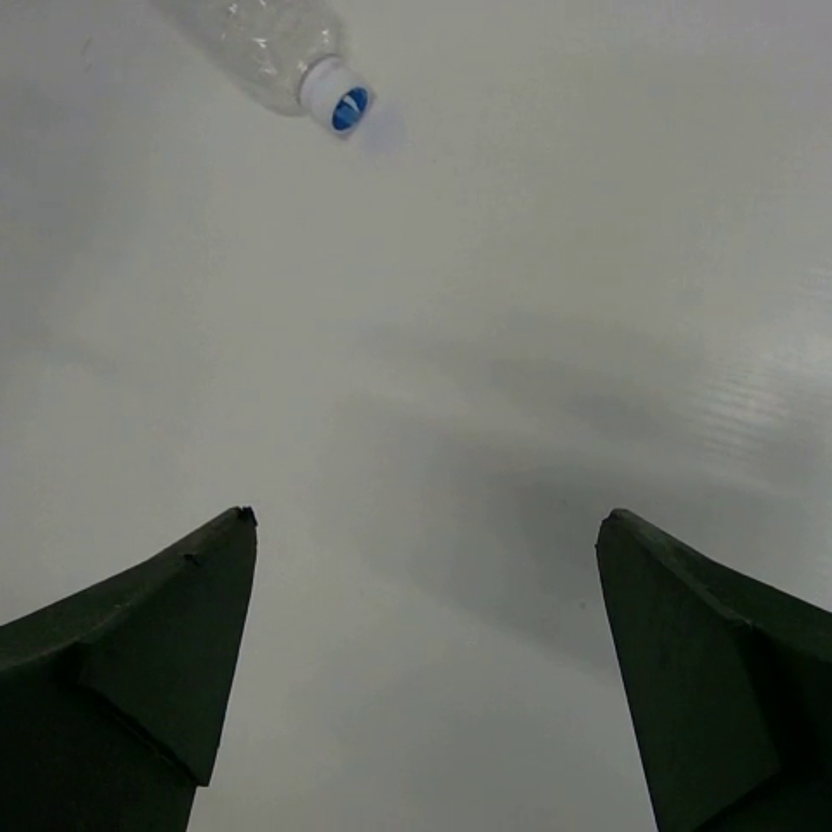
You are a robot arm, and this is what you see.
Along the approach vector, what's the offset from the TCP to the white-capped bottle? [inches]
13.0 inches
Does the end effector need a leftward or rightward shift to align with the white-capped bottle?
left
